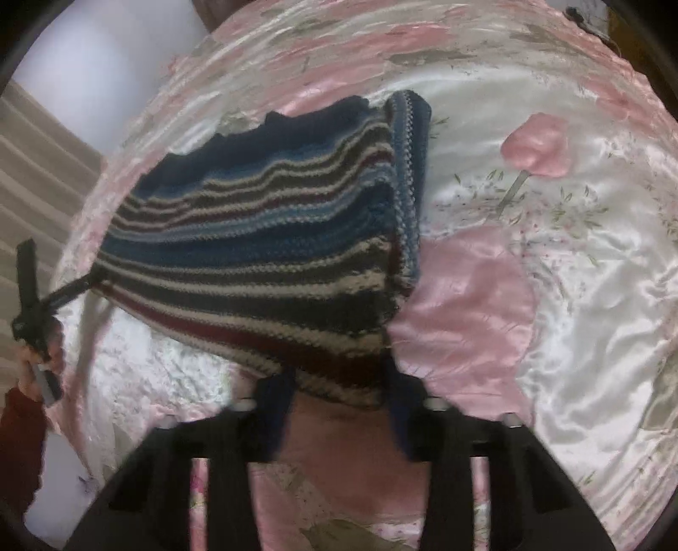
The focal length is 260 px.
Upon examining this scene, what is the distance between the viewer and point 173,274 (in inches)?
9.12

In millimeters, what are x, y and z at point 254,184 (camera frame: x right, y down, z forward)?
(-79, -98, 221)

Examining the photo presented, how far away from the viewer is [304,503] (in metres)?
0.122

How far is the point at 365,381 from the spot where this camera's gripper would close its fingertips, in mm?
20

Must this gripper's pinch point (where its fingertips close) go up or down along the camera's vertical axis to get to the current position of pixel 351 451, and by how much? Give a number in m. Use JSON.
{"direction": "down", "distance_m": 0.055}

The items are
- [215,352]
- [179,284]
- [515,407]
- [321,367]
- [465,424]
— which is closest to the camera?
[465,424]

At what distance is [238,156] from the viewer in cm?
26.0

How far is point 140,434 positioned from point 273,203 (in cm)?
29.4

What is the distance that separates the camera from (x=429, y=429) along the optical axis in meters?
0.071

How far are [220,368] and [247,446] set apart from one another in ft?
0.464

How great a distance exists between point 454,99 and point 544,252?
0.178 metres

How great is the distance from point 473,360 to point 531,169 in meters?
0.142

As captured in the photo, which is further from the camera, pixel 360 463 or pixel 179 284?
pixel 179 284

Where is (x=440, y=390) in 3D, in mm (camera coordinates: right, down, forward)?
(52, 51, 117)

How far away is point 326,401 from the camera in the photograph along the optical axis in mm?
145

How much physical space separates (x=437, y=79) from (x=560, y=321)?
10.53 inches

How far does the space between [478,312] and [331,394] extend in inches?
3.74

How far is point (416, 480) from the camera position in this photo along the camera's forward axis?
0.102 m

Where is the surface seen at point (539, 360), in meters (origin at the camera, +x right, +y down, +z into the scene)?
(0.104, 0.037, 0.100)

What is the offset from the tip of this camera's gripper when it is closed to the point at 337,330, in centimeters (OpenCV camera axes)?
(-0.1, -1.3, 1.7)

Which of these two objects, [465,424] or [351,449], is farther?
[351,449]

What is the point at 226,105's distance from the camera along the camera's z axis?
0.376m

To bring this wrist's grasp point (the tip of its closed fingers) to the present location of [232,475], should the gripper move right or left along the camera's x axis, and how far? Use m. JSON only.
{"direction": "left", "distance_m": 0.027}

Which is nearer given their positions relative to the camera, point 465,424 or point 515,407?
point 465,424

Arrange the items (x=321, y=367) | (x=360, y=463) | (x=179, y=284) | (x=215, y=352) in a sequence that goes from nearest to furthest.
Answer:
1. (x=360, y=463)
2. (x=321, y=367)
3. (x=215, y=352)
4. (x=179, y=284)

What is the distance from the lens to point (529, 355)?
103 millimetres

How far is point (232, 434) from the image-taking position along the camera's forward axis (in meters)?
0.063
